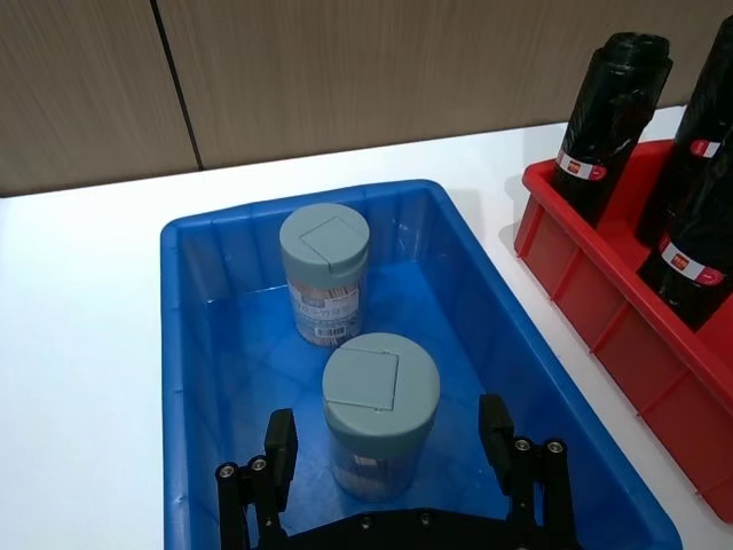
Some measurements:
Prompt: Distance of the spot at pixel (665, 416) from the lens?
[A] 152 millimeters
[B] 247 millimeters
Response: B

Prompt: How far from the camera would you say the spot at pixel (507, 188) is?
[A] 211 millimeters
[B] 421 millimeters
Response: B

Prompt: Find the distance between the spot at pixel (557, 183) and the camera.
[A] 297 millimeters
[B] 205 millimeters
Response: A

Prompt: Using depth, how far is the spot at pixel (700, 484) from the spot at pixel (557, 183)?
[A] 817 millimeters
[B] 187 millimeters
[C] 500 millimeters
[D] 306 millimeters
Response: B

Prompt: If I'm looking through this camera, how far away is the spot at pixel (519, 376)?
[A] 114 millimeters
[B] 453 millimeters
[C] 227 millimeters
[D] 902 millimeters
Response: C

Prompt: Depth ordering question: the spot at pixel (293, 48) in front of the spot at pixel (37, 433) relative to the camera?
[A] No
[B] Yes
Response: A

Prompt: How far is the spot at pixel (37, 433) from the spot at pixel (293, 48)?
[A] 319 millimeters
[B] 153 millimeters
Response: A

